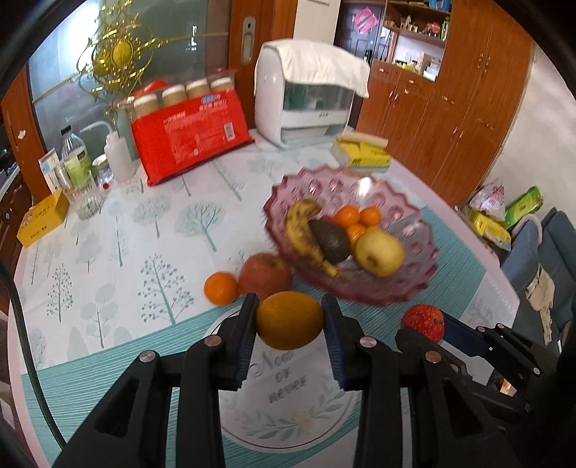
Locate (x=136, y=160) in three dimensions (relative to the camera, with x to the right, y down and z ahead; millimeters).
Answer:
(-425, -238, 489)

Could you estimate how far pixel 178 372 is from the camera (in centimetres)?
6.6

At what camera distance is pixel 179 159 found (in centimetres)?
41.4

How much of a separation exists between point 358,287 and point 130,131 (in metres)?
0.640

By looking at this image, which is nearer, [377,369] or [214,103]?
[377,369]

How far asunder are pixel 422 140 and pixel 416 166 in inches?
10.45

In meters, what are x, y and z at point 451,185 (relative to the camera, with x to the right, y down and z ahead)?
(1.368, -0.487, 1.419)

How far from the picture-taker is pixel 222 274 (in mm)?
271

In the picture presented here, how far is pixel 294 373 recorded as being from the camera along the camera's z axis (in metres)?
0.233

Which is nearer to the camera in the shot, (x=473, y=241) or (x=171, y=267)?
(x=171, y=267)

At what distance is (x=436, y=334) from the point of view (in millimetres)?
112

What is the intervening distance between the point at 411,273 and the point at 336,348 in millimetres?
258

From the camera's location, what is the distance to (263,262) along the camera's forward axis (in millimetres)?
263

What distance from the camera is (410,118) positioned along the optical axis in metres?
1.498

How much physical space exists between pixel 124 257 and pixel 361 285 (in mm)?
381

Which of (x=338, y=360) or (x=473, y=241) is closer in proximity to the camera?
(x=338, y=360)

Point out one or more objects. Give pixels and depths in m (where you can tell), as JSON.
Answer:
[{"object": "scalloped pink glass bowl", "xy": [414, 248]}, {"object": "round yellow-orange citrus fruit", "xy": [290, 320], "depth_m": 0.099}]

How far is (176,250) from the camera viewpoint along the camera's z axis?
326 mm
